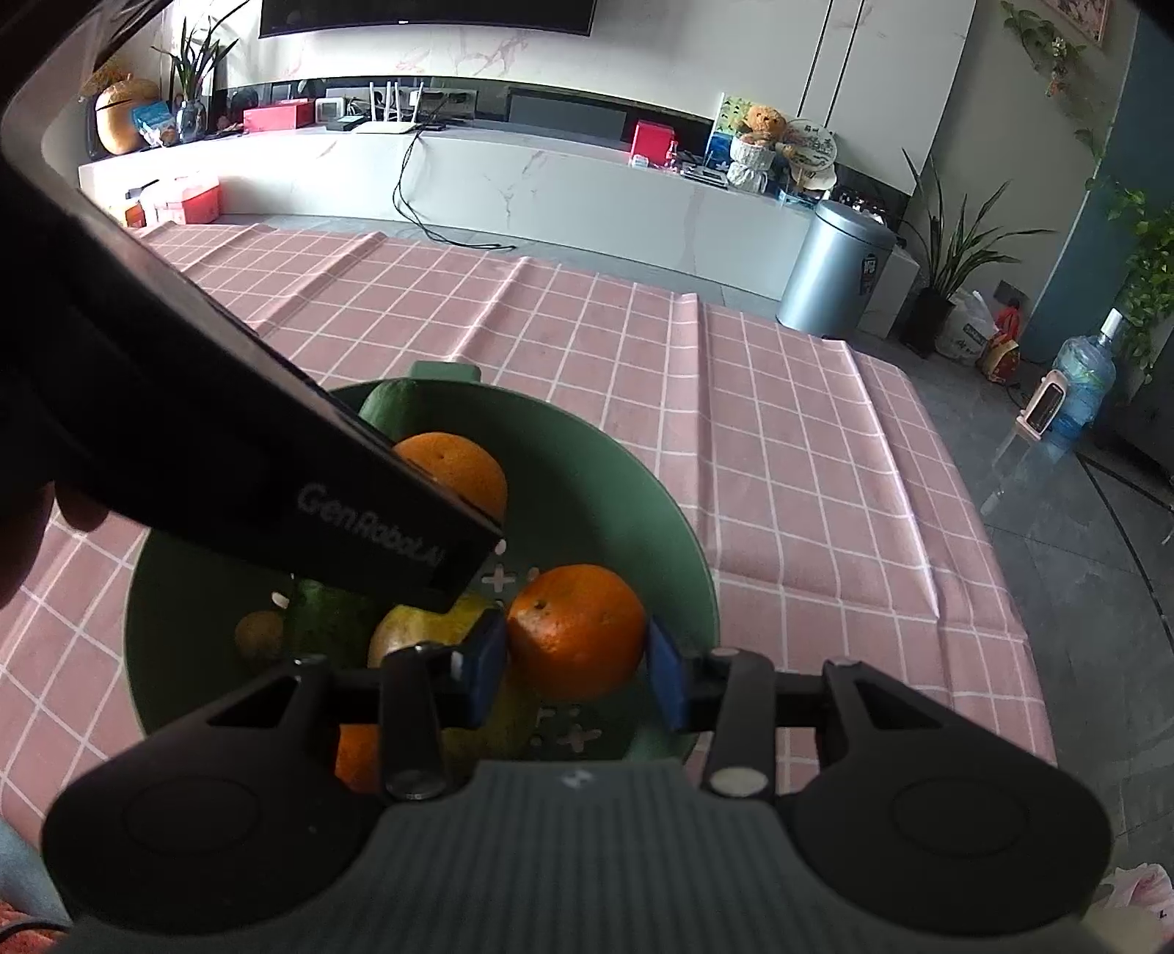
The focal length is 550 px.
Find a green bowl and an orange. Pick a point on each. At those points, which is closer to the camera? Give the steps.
Green bowl: pixel (585, 501), depth ≈ 22.8 cm
Orange: pixel (577, 624), depth ≈ 13.1 cm
Compare the depths: 13.1 < 22.8
Answer: orange
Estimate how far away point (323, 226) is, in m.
1.507
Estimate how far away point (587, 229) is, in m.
1.539
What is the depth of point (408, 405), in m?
0.205
